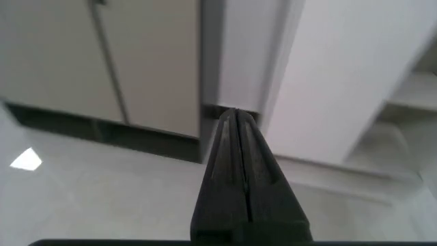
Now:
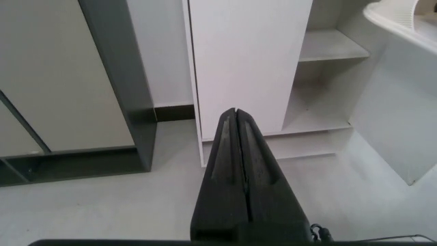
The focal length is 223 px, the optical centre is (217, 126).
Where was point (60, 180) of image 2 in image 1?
[127, 148]
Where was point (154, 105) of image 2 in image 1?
[218, 103]
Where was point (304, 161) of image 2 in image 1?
[355, 200]
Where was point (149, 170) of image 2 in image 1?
[201, 162]
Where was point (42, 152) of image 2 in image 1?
[123, 122]
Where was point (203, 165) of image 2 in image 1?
hidden
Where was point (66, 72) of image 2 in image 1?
[165, 63]
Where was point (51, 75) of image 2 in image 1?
[152, 63]
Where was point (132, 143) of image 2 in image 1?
[197, 136]
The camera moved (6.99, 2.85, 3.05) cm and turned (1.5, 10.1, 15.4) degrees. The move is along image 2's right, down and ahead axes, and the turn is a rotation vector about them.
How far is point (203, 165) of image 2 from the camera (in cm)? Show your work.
Same point in image 1: hidden, so can't triangulate
Depth by eye ~ 68.8 cm
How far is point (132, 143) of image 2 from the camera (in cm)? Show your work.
Same point in image 1: (197, 136)
Lens distortion: small
Without the rotation = (197, 136) rotated by (-1.5, -10.1, -15.4) degrees = (161, 153)
Shift in x = 161 - 132 = 29 px
Pixels from centre = 161 - 217 = -56 px
Depth = (focal length * move right - pixels from centre * move ahead) / shift = (223 * 6.99 - (-56) * 3.05) / 29 = (1558.77 - (-170.8)) / 29 = 1729.57 / 29 = 59.6 cm
